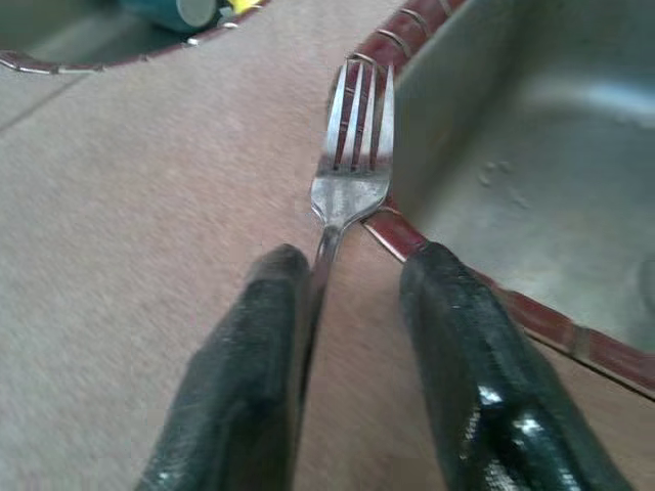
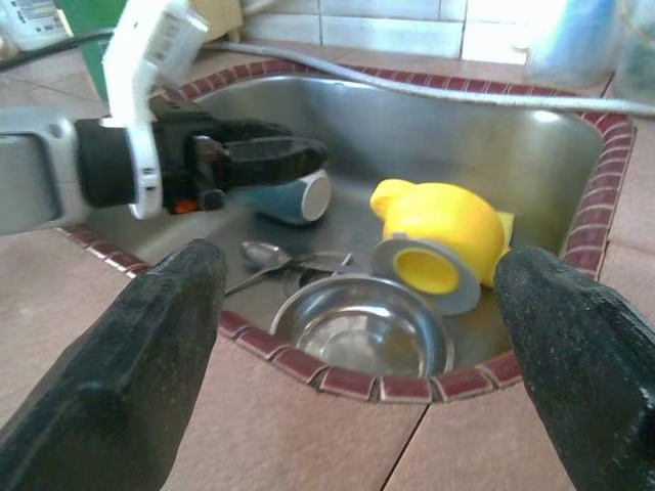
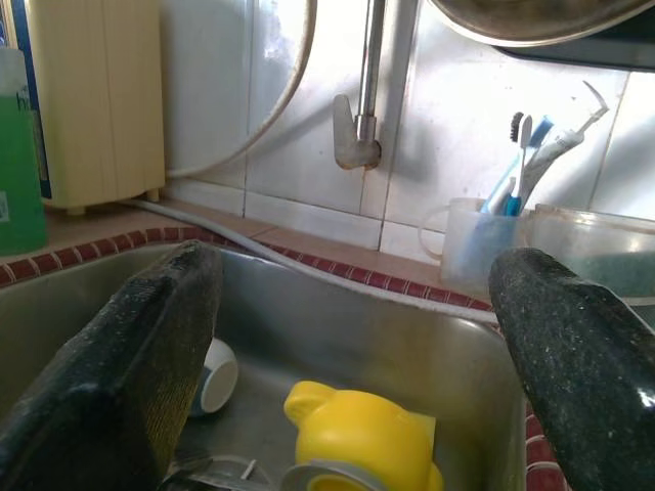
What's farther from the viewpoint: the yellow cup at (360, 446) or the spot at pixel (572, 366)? Looks like the yellow cup at (360, 446).
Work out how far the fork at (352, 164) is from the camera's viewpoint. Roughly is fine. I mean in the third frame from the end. Roughly 13 centimeters from the viewpoint.
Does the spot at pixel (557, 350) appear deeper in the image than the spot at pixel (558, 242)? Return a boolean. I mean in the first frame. false
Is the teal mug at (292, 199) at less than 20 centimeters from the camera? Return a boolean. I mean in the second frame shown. false
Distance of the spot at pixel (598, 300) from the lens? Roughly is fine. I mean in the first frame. The camera is 27 centimeters from the spot at pixel (598, 300).
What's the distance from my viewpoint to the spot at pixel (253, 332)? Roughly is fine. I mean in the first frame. Maybe 6 centimeters.
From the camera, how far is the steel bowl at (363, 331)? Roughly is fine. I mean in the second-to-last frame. Estimated at 34 centimeters.
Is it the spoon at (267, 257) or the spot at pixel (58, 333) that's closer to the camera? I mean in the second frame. I'd say the spot at pixel (58, 333).
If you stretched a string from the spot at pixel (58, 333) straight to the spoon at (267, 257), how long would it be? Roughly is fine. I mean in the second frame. Somewhere around 27 centimeters.
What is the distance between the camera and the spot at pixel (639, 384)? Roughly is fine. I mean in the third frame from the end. Close to 9 centimeters.
